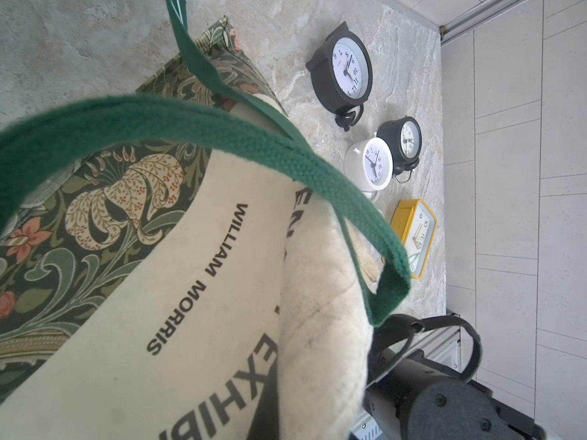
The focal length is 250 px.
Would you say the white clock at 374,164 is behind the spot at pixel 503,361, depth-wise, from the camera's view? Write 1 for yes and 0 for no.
0
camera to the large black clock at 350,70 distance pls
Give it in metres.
0.422
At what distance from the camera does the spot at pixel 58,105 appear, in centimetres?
22.9
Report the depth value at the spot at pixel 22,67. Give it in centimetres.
21.6
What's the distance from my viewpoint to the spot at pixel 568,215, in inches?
20.5
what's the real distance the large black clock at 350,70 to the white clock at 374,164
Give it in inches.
6.1
